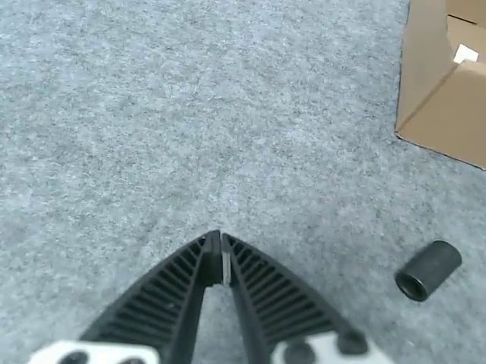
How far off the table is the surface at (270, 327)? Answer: around 3.5 in
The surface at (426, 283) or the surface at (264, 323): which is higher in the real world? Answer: the surface at (264, 323)
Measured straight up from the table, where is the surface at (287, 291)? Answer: around 3.3 in
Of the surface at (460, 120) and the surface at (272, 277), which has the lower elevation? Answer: the surface at (460, 120)
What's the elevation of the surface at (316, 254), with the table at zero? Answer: around 0.0 in
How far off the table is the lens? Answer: around 6.9 in
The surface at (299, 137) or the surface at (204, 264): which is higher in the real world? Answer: the surface at (204, 264)
